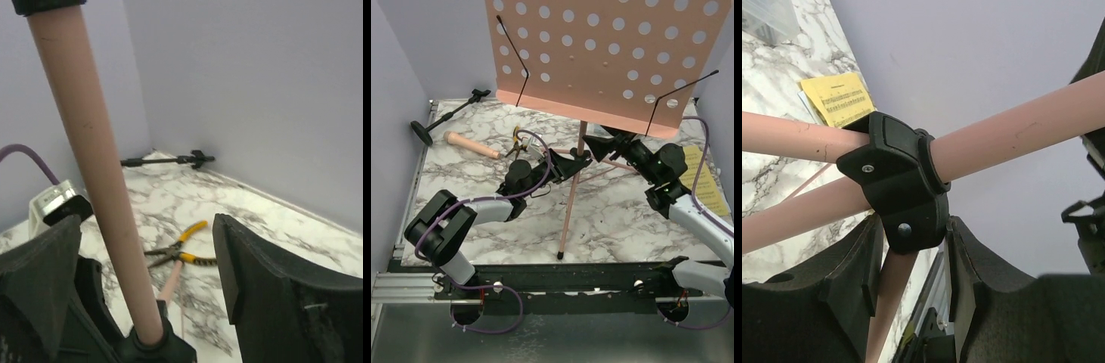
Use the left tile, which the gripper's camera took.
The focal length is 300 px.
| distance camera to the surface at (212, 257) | 55.3 cm. |
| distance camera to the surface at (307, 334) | 6.4 cm. |
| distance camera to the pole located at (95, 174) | 12.4 cm. |
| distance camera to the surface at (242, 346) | 11.6 cm. |
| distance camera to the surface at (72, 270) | 13.0 cm. |
